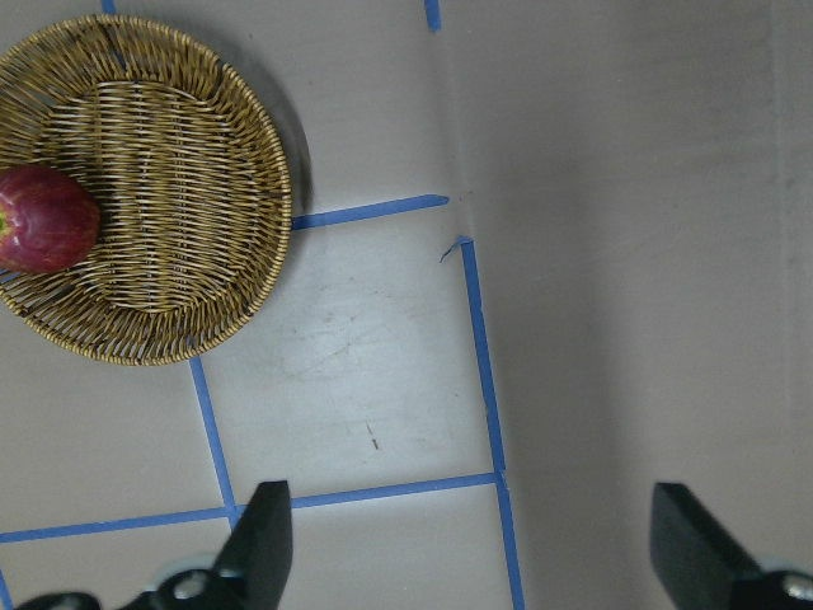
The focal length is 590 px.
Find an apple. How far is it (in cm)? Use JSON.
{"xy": [48, 215], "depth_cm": 40.6}
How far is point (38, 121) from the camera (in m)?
0.443
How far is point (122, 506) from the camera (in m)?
0.514
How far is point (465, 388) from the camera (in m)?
0.480
